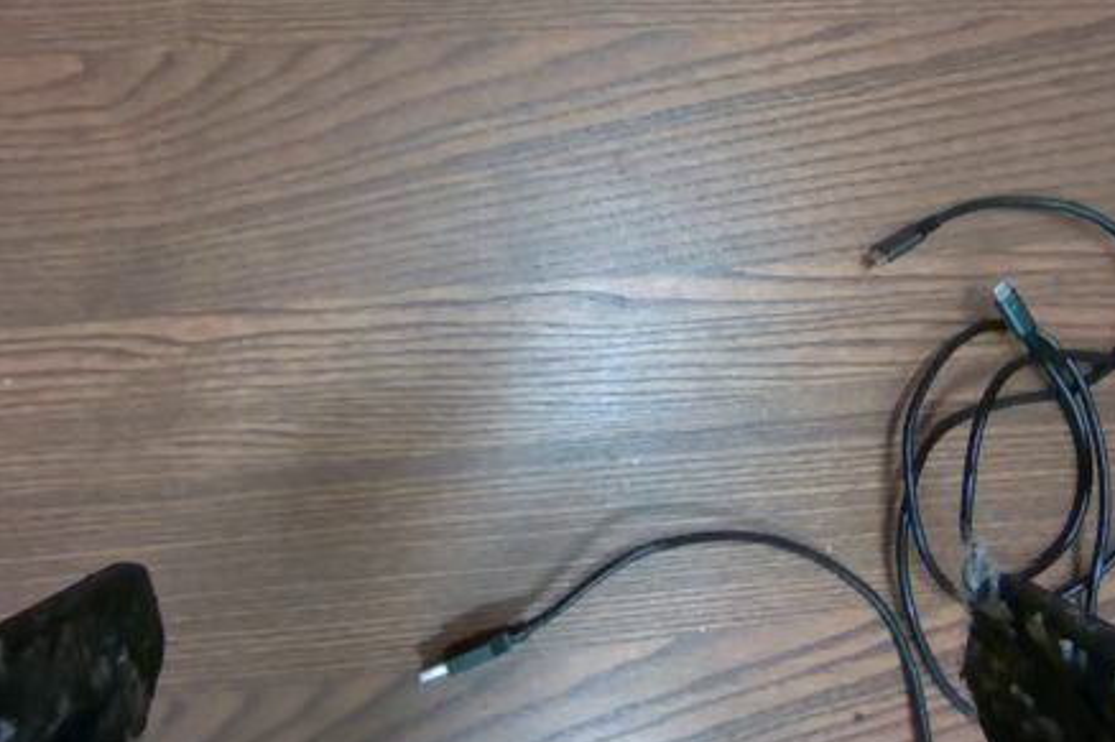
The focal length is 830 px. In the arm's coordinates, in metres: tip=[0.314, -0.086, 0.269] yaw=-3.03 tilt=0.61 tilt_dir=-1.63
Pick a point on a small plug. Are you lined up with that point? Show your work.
Small plug: at (493, 643)
Going straight down, the gripper lands at: (491, 482)
Error right in the picture ≈ 0.002 m
Error up in the picture ≈ -0.067 m
Picture right, in the arm's axes = (cos(yaw), sin(yaw)) = (cos(-3.03), sin(-3.03)) = (-0.994, -0.111)
Picture up, in the arm's axes = (-sin(yaw), cos(yaw)) = (0.111, -0.994)
Move = error right × picture right + error up × picture up = 0.002 × (-0.994, -0.111) + (-0.067) × (0.111, -0.994) = (-0.009, 0.066) m
Goal = tip + move = (0.314, -0.086) + (-0.009, 0.066) = (0.305, -0.020) m
Distance to move = √((-0.009)² + 0.066²) = 0.067 m
Lined up (within 0.02 m)? 0.067 ≥ 0.02, so no
